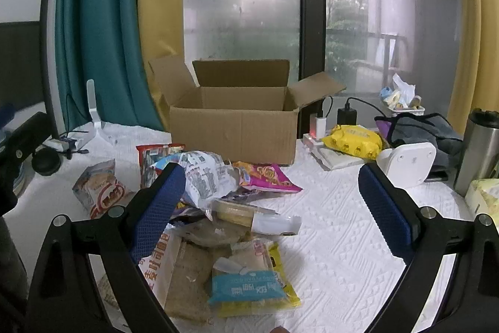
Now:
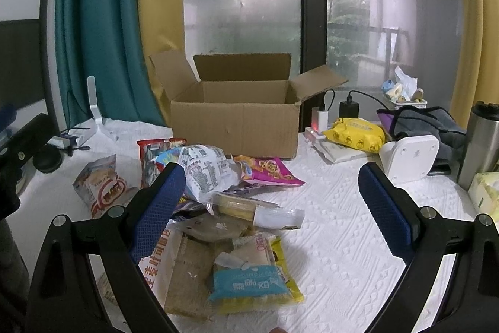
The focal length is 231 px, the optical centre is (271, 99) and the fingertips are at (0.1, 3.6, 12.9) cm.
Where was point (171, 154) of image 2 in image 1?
[170, 160]
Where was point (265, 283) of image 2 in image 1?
[263, 288]
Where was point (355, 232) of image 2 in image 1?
[351, 238]
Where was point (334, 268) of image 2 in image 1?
[331, 273]
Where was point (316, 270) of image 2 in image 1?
[313, 275]
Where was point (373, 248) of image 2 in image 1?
[370, 253]
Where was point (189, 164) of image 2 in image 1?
[188, 170]
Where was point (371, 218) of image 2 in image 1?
[369, 221]
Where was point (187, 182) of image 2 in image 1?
[186, 188]
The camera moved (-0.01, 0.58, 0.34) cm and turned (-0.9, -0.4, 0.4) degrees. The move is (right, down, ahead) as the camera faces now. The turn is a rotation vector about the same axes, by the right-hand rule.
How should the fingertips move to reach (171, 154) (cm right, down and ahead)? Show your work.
In image 1: (170, 160)
Lens distortion: too large to triangulate
Depth: about 27.8 cm
Right of the camera: about -13.2 cm
Down from the camera: about 7.2 cm
Offset = (right, down, depth) - fingertips = (-13.2, 7.2, 27.8) - (0.1, 3.6, 12.9) = (-13.3, 3.6, 14.9) cm
Would the fingertips close on that exact spot? no
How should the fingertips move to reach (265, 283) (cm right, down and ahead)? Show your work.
In image 1: (263, 288)
Lens distortion: too large to triangulate
Depth: about 16.2 cm
Right of the camera: about -0.5 cm
Down from the camera: about 16.9 cm
Offset = (right, down, depth) - fingertips = (-0.5, 16.9, 16.2) - (0.1, 3.6, 12.9) = (-0.6, 13.3, 3.3) cm
Would the fingertips close on that exact spot? no
